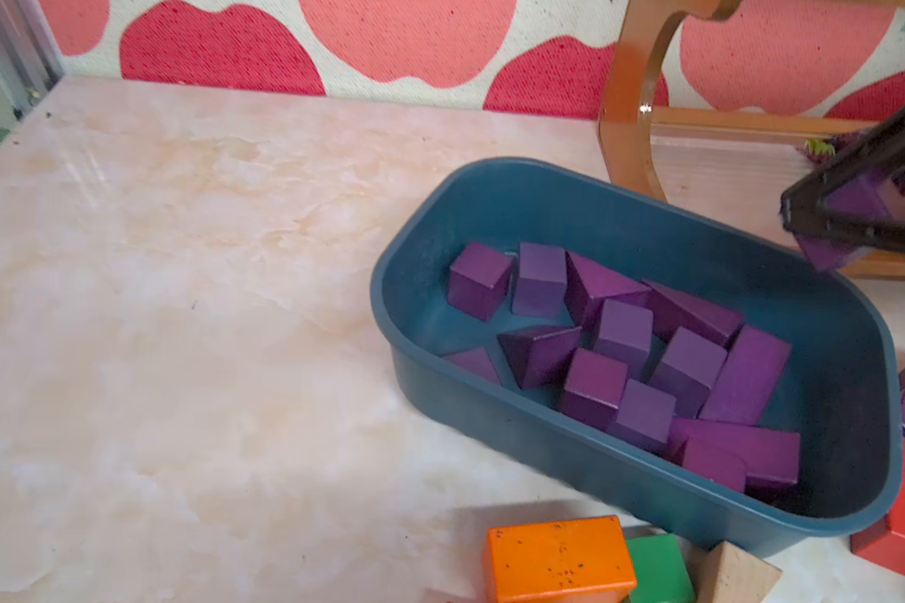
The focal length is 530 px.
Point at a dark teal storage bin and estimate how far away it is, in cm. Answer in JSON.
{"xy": [501, 202], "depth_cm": 32.5}
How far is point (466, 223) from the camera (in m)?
0.325
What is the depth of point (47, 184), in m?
0.365
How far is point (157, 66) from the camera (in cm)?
48.0
